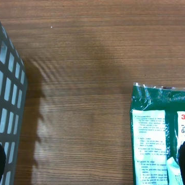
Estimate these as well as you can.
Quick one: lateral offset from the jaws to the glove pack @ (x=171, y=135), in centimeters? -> 12.4cm right.
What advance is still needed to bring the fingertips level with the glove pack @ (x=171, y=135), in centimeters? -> Around 13.2cm.
